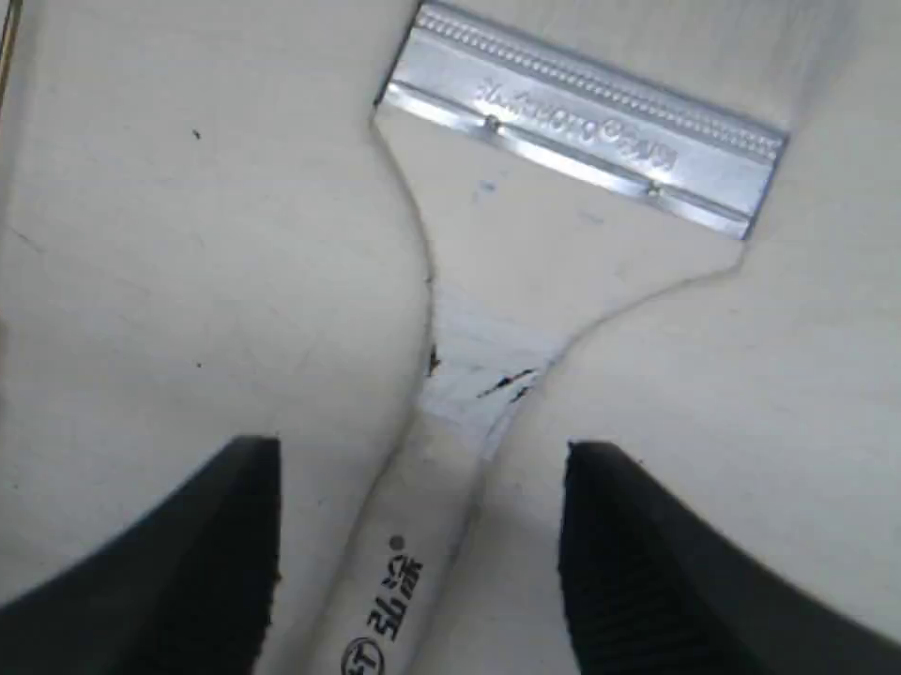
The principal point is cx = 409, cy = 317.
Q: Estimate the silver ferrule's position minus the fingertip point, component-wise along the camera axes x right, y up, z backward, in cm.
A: (4.0, 6.9, -8.0)
